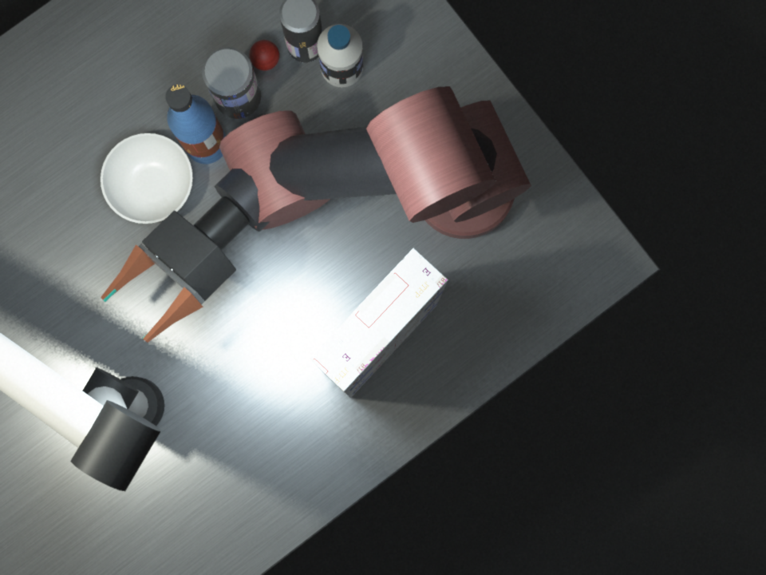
Give me the depth of the bottle at column 194, row 124.
[1] 147 cm
[2] 75 cm
Answer: 1
Camera-to-can at column 231, row 82 range?
[1] 249 cm
[2] 152 cm
[3] 93 cm
[4] 409 cm
Answer: 2
Say the depth of the bowl at column 146, row 178.
[1] 229 cm
[2] 163 cm
Answer: 2
Can you tell if the spot at column 340, row 75 is more than 98 cm away from the camera?
[1] No
[2] Yes
Answer: 2
The bowl at column 146, row 178 from the can at column 231, row 82, distance?
[1] 35 cm
[2] 20 cm
Answer: 2
Calculate the distance from the spot at column 263, row 518 to the bottle at column 194, row 124.
[1] 53 cm
[2] 103 cm
Answer: 1
